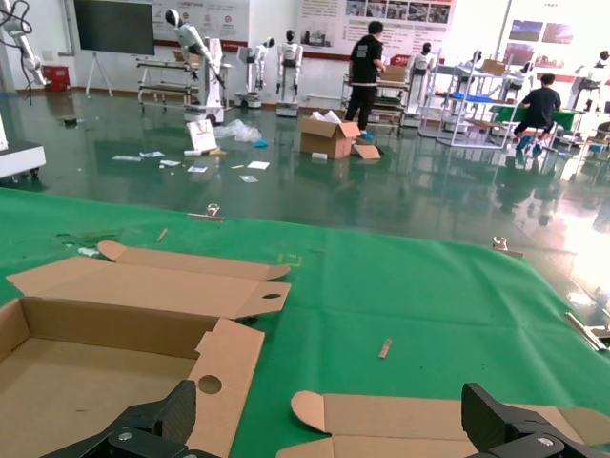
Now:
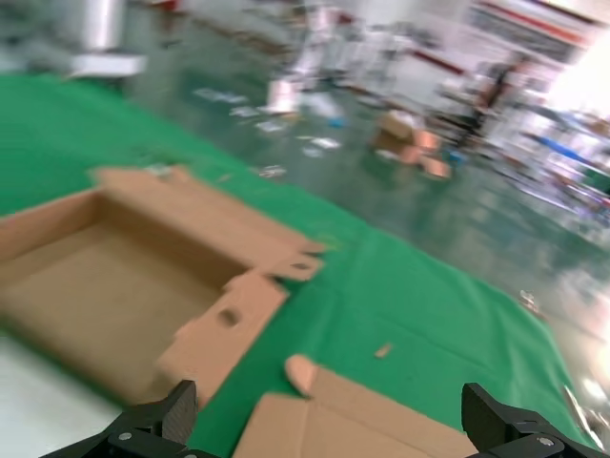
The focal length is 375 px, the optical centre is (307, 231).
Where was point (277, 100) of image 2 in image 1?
[201, 139]
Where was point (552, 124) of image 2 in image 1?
[457, 79]
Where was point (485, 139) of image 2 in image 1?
[405, 111]
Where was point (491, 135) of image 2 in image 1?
[408, 105]
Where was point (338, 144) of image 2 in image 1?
[271, 162]
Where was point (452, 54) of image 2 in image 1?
[345, 46]
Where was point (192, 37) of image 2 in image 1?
[93, 108]
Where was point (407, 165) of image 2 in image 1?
[344, 159]
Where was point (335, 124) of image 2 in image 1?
[262, 144]
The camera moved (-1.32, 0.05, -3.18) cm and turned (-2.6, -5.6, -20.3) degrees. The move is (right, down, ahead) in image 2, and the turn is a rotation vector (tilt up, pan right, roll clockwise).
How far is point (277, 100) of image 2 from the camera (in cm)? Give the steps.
Match in image 1: (201, 139)
Lens distortion: small
Corrected for the turn = (201, 139) rotated by (2.6, 5.6, 20.3) degrees = (279, 98)
Shift in x = 279 - 277 = 2 px, too small to triangulate
Depth by eye ~ 395.1 cm
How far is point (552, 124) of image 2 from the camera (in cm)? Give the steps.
Match in image 1: (457, 79)
Lens distortion: small
Corrected for the turn = (457, 79) rotated by (2.6, 5.6, 20.3) degrees = (554, 124)
Shift in x = 554 - 552 = 2 px, too small to triangulate
Depth by eye ~ 481.6 cm
